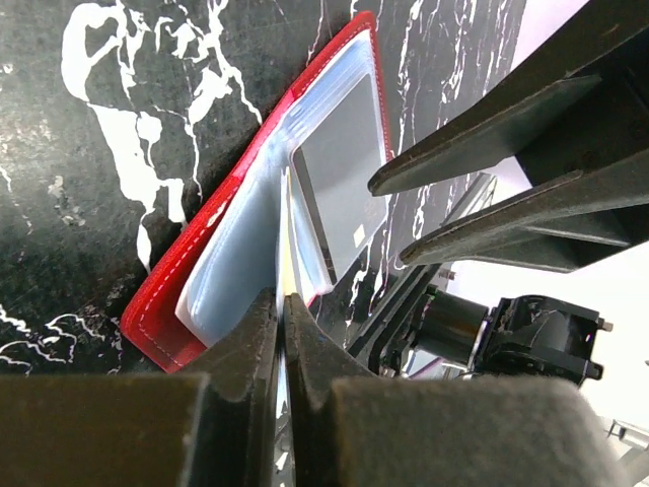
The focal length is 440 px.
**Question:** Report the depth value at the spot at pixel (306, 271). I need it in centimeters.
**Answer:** 19.2cm.

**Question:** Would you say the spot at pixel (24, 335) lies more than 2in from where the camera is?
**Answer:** Yep.

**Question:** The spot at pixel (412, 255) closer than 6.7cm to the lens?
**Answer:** Nope.

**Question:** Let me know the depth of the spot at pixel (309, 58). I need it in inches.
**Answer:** 6.6in.

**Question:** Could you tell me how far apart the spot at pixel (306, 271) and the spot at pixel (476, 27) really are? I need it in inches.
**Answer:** 10.8in.

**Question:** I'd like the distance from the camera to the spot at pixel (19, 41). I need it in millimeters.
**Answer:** 79mm.

